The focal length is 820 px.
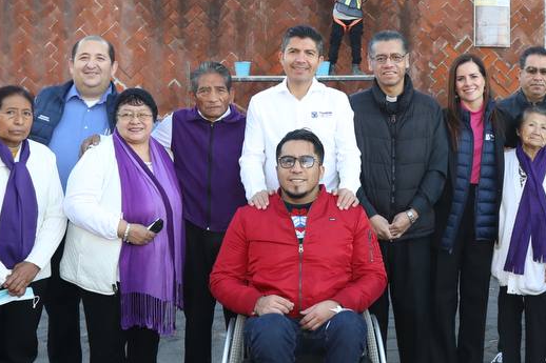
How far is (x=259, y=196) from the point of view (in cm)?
380

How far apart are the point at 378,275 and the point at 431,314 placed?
0.83 meters

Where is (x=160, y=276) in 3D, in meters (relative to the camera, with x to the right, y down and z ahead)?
(-0.52, 0.45, 4.14)

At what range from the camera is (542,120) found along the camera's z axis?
165 inches

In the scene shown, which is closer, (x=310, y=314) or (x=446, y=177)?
(x=310, y=314)

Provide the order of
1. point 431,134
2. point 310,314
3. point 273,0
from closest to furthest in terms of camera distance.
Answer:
1. point 310,314
2. point 431,134
3. point 273,0

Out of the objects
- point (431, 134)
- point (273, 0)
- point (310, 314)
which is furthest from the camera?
point (273, 0)

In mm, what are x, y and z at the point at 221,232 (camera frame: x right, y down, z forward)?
(-248, 257, 4384)

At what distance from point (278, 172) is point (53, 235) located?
1.13m

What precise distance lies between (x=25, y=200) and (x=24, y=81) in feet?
21.6

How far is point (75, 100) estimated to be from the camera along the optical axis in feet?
15.1

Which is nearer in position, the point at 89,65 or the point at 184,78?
the point at 89,65

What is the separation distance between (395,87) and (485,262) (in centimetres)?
106

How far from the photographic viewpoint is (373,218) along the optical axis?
4103 millimetres

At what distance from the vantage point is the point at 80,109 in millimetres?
4577

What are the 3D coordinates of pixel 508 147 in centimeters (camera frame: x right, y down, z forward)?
(129, -18, 438)

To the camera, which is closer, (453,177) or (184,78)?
(453,177)

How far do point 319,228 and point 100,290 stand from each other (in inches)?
44.1

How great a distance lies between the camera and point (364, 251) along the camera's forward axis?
3.72 meters

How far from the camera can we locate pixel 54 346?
15.5 feet

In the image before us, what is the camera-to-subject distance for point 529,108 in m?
4.29

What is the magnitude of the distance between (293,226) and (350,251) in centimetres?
28

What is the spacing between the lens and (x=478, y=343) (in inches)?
170
